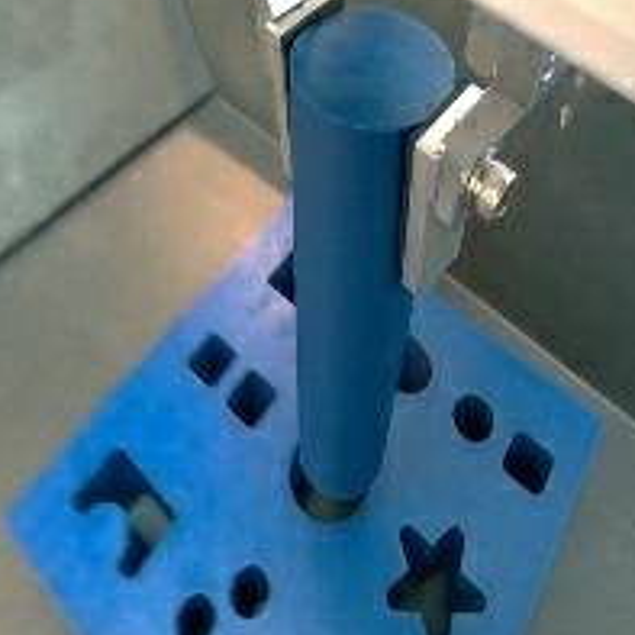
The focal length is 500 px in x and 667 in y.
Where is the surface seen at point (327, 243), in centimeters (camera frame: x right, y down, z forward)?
(0.3, -1.4, 12.7)

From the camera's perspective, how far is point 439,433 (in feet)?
0.887

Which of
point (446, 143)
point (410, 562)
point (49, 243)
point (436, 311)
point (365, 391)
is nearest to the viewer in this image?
point (446, 143)

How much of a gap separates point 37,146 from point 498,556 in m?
0.416

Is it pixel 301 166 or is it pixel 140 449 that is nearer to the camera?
pixel 301 166

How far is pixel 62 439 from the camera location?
334 mm

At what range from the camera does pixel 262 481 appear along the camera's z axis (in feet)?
0.860

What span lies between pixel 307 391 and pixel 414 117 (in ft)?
0.282

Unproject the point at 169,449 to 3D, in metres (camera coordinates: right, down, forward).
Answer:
(-0.079, 0.053, 0.273)

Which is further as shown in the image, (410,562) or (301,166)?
(410,562)

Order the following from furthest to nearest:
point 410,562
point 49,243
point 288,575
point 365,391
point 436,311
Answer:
point 49,243 > point 436,311 > point 410,562 > point 288,575 > point 365,391

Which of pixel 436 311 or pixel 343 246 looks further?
pixel 436 311

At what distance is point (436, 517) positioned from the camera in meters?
0.249

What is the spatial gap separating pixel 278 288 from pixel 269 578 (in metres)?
0.142

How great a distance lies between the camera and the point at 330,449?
18.1cm

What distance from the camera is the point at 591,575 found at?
279 millimetres

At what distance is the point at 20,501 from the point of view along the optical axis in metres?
0.263

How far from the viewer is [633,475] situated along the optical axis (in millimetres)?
304

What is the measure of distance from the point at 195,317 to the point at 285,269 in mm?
63

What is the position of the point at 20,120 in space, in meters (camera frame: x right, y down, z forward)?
(-0.242, -0.121, 0.417)

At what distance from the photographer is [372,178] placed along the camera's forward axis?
0.367ft

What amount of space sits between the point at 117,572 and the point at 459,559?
16.6 cm

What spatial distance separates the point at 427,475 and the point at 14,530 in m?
0.209
